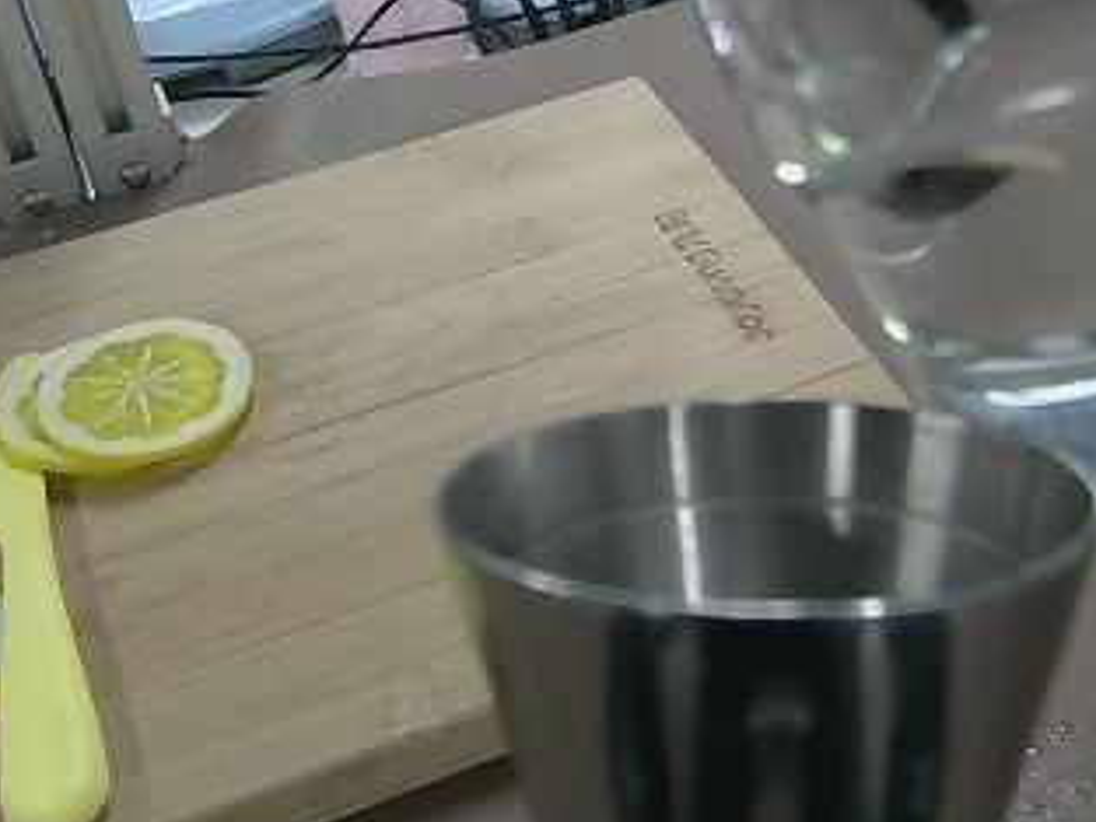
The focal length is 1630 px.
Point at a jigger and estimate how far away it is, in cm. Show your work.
Position in the image: (772, 624)
Edges: (502, 715), (1034, 715)
Apparent span = 1034 − 502 = 532 px
Physical span ≈ 3.5 cm
Depth = focal length × physical span ÷ apparent span = 1630 × 3.5 ÷ 532 = 10.7 cm
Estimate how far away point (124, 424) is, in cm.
42.9
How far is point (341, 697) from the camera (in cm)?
36.0
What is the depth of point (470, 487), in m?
0.117
